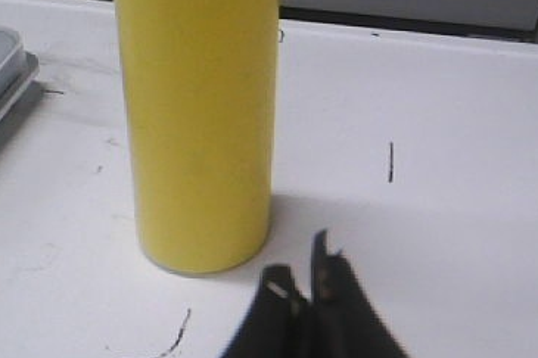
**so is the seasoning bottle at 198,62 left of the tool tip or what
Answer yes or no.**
Yes.

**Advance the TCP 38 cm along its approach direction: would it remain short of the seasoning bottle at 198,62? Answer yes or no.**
No.

